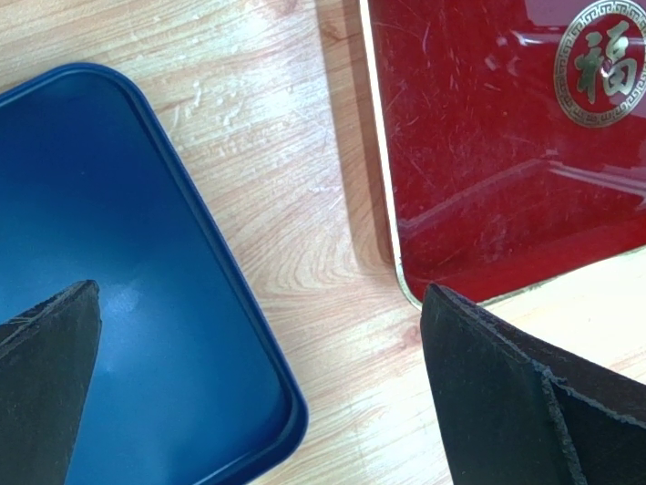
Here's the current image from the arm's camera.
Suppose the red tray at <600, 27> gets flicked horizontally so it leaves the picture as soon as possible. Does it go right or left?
Right.

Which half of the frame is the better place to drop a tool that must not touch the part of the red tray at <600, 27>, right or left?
Left.

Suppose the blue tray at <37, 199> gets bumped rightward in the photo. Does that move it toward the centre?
Yes.

